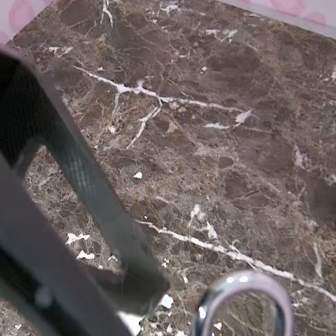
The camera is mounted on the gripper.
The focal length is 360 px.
[request] distance pixel (327,319) and the dark padlock located at (243,330)
(in centimeters) Tell me briefly.
[reply] Straight line: 7.3 cm.
[request] Which is further off, the dark padlock located at (243,330) or pixel (103,183)? Tell me briefly.
[reply] The dark padlock located at (243,330), I'd say.
[request] Where along the depth axis is pixel (263,203), counting from the camera, in centimeters? Tell me briefly.
[reply] 39.3 cm, roughly.
